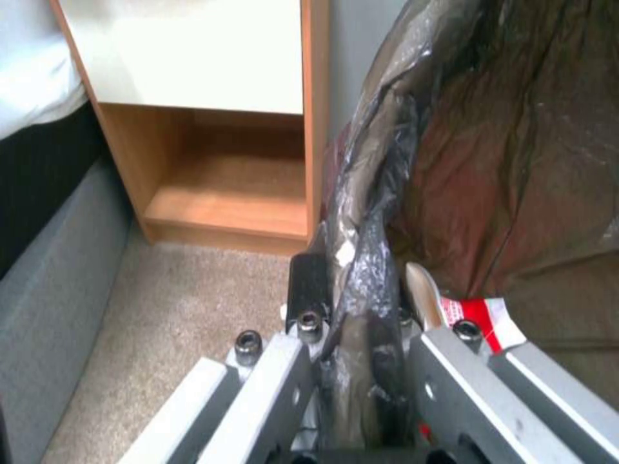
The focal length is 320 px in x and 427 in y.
what is distance of point (x=276, y=222) to the camera
(in mm) Format: JSON

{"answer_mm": 709}

Which is closer to where the photo was taken from, point (x=42, y=84) or point (x=245, y=178)? Format: JSON

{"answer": "point (x=42, y=84)"}

Estimate the camera's range to point (x=261, y=222). (in mm) Format: JSON

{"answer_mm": 710}

Say whether point (x=130, y=326) sits closer to the lens than point (x=28, y=357) does. Format: JSON

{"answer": false}

Guess how far point (x=69, y=70) is from the lens. (in mm) Format: JSON

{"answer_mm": 512}

